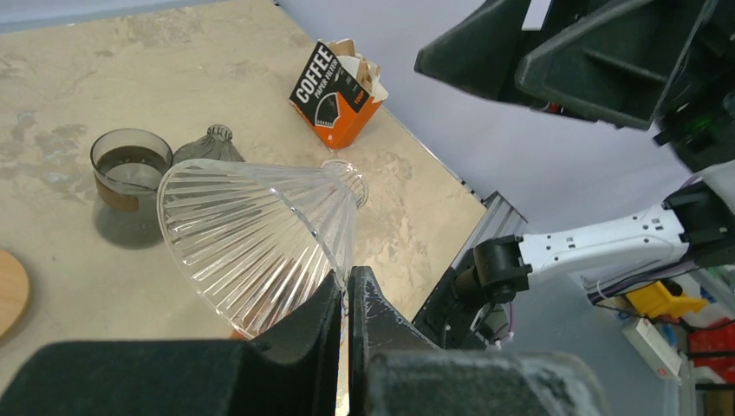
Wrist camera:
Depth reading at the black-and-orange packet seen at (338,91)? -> Approximately 24.8 in
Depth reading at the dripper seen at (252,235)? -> Approximately 7.0 in
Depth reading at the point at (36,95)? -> Approximately 19.3 in
